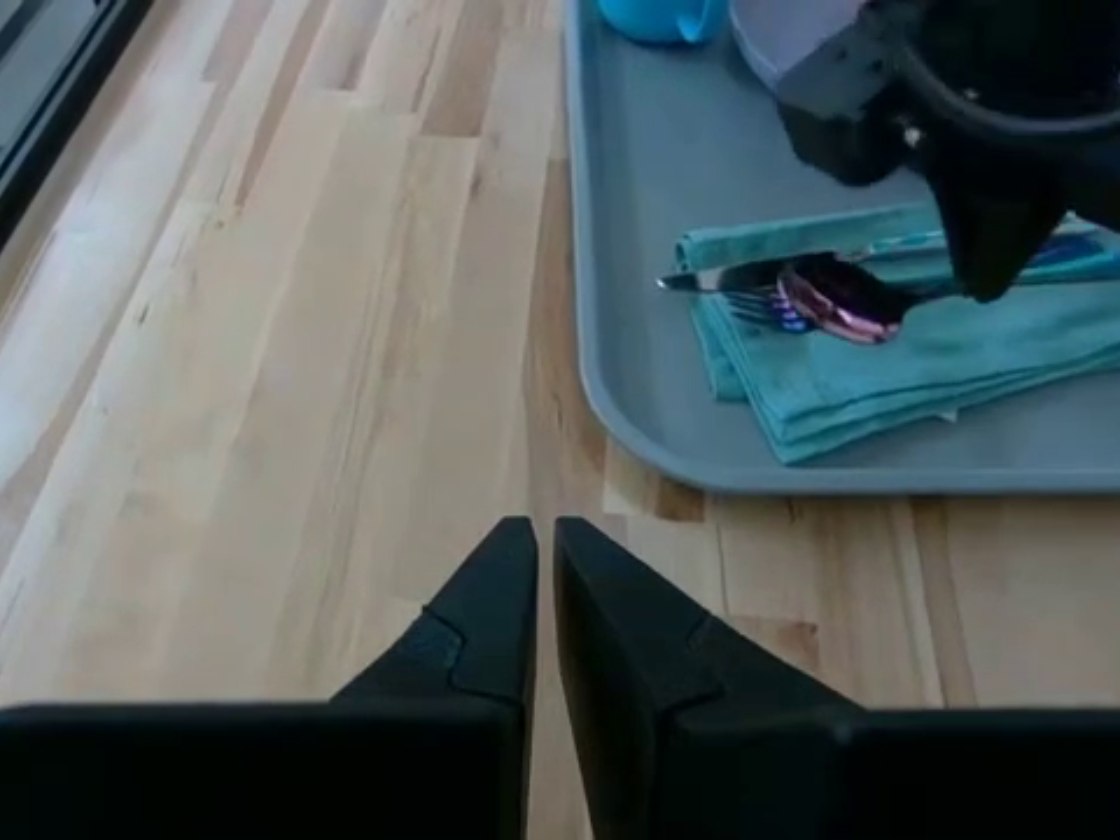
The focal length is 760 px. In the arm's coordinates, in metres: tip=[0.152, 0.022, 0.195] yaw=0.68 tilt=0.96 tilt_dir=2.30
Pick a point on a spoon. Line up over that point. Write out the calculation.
Spoon: at (841, 297)
Where the gripper would land: (552, 793)
Offset right in the image ≈ 0.149 m
Offset up in the image ≈ 0.211 m
Image right, in the arm's axes = (cos(yaw), sin(yaw)) = (cos(0.68), sin(0.68)) = (0.778, 0.629)
Image up, in the arm's axes = (-sin(yaw), cos(yaw)) = (-0.629, 0.778)
Move = offset right × image right + offset up × image up = 0.149 × (0.778, 0.629) + 0.211 × (-0.629, 0.778) = (-0.017, 0.258) m
New position = tip + move = (0.152, 0.022) + (-0.017, 0.258) = (0.135, 0.280) m
Distance to move = √((-0.017)² + 0.258²) = 0.259 m
Lined up before the move (within 0.02 m)? 0.259 ≥ 0.02, so no
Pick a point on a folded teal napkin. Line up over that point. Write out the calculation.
Folded teal napkin: at (946, 351)
Where the gripper would land: (552, 793)
Offset right in the image ≈ 0.194 m
Offset up in the image ≈ 0.185 m
Image right, in the arm's axes = (cos(yaw), sin(yaw)) = (cos(0.68), sin(0.68)) = (0.778, 0.629)
Image up, in the arm's axes = (-sin(yaw), cos(yaw)) = (-0.629, 0.778)
Move = offset right × image right + offset up × image up = 0.194 × (0.778, 0.629) + 0.185 × (-0.629, 0.778) = (0.035, 0.266) m
New position = tip + move = (0.152, 0.022) + (0.035, 0.266) = (0.187, 0.288) m
Distance to move = √(0.035² + 0.266²) = 0.268 m
Lined up before the move (within 0.02 m)? 0.268 ≥ 0.02, so no
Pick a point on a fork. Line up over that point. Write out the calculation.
Fork: at (764, 309)
Where the gripper would land: (552, 793)
Offset right in the image ≈ 0.114 m
Offset up in the image ≈ 0.210 m
Image right, in the arm's axes = (cos(yaw), sin(yaw)) = (cos(0.68), sin(0.68)) = (0.778, 0.629)
Image up, in the arm's axes = (-sin(yaw), cos(yaw)) = (-0.629, 0.778)
Move = offset right × image right + offset up × image up = 0.114 × (0.778, 0.629) + 0.210 × (-0.629, 0.778) = (-0.043, 0.235) m
New position = tip + move = (0.152, 0.022) + (-0.043, 0.235) = (0.109, 0.257) m
Distance to move = √((-0.043)² + 0.235²) = 0.239 m
Lined up before the move (within 0.02 m)? 0.239 ≥ 0.02, so no
